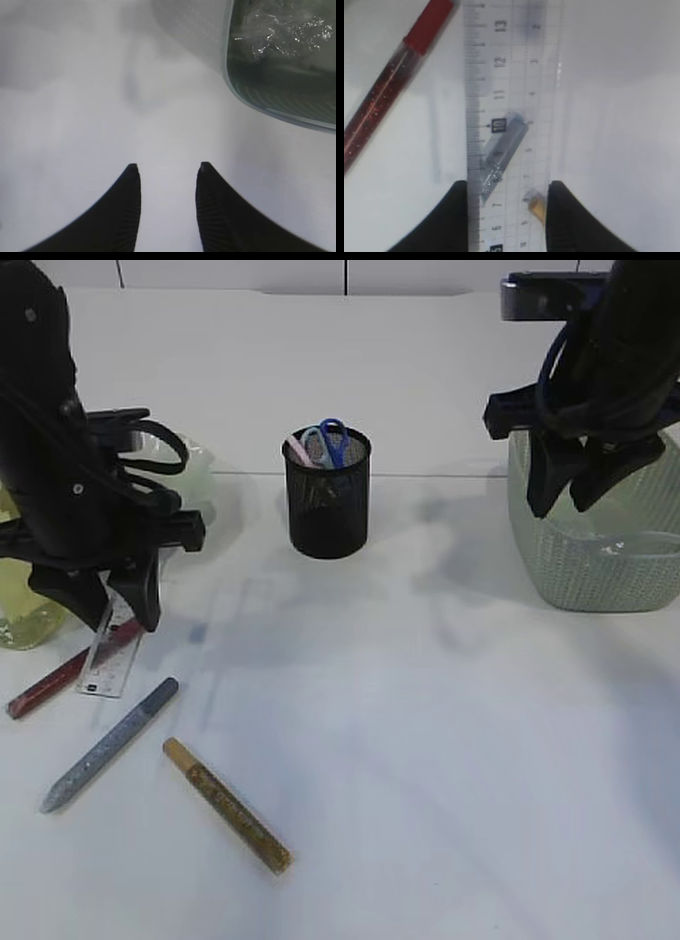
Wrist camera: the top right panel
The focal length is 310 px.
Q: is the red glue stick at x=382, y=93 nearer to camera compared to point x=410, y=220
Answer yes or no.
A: yes
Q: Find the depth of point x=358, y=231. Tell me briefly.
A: 0.206m.
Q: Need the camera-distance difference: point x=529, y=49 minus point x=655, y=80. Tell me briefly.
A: Approximately -0.097m.
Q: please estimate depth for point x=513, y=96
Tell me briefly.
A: Depth: 0.111m.
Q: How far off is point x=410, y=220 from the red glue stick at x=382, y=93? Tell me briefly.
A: The distance is about 0.089m.
